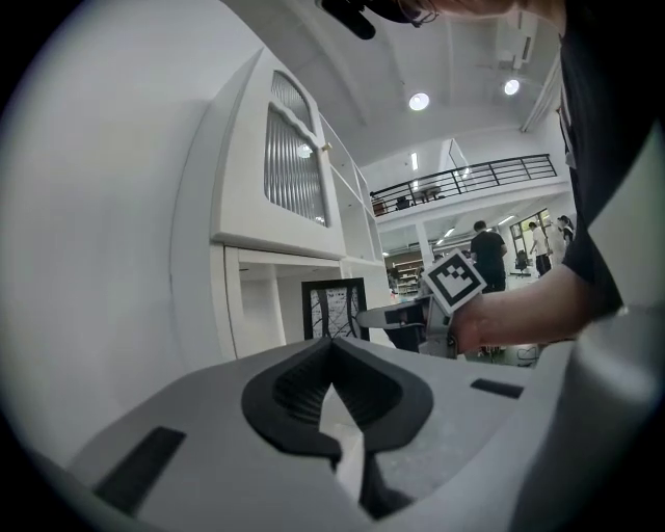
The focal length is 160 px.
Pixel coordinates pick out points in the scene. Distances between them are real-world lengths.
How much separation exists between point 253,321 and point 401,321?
0.373 meters

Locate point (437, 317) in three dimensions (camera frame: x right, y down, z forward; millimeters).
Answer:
(136, 68, 173)

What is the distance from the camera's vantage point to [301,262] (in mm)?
252

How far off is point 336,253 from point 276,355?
27.1 cm

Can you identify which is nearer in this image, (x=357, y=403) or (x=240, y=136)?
(x=357, y=403)

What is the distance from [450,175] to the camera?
3.509m

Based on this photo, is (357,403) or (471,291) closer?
(357,403)

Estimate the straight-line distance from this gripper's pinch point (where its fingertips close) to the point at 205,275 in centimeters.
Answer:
12.8

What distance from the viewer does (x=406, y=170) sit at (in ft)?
14.820

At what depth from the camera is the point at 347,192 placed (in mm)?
648

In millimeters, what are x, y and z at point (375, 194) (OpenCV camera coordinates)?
(1420, -2217, 4675)

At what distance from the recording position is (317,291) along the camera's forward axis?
0.273m

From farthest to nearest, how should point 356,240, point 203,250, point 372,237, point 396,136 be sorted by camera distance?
point 396,136 → point 372,237 → point 356,240 → point 203,250

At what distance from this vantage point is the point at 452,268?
177mm

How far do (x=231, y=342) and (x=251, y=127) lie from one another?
0.279 metres

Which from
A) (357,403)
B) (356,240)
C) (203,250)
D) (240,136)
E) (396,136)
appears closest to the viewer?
(357,403)

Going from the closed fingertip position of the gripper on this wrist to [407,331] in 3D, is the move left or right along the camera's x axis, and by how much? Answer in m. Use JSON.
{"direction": "right", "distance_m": 0.105}

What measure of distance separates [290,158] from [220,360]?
1.067 feet

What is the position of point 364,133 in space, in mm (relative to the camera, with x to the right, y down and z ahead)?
(948, -3741, 3684)

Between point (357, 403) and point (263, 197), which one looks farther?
point (263, 197)

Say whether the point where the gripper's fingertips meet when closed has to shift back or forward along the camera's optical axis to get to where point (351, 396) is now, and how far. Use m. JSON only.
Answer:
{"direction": "back", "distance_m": 0.026}

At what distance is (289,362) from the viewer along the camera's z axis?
0.073 metres

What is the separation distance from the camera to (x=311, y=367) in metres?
0.084

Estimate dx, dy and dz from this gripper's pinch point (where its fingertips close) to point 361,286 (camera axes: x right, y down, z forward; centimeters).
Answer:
(4.6, -1.4, 16.6)

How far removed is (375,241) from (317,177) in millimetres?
755

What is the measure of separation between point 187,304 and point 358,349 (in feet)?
0.448

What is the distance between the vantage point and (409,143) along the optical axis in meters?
3.580
